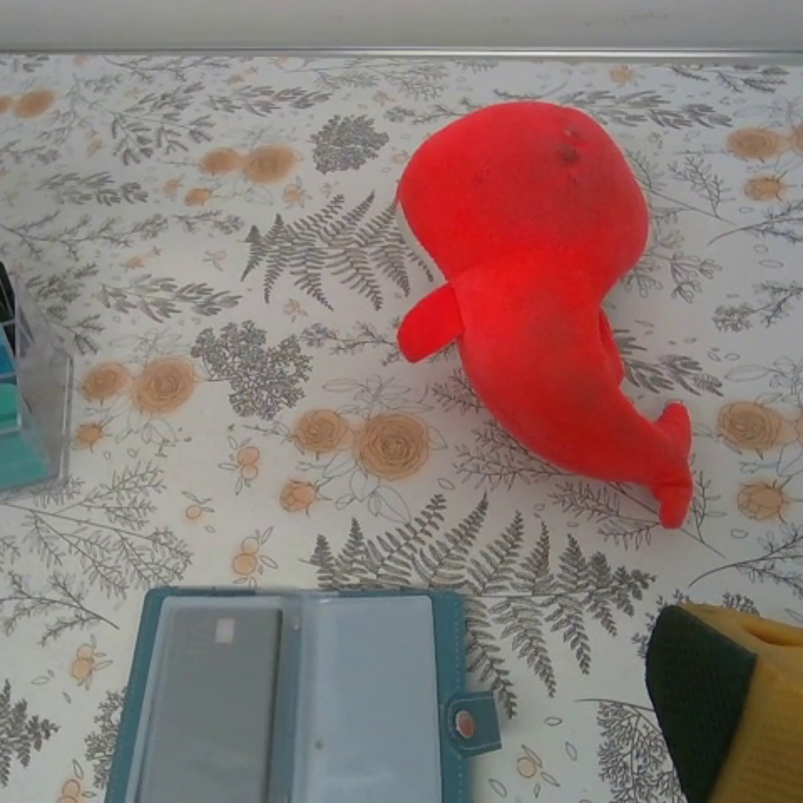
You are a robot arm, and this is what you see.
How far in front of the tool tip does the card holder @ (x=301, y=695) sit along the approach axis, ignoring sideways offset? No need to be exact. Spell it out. fourteen centimetres
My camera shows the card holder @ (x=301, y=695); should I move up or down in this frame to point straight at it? down
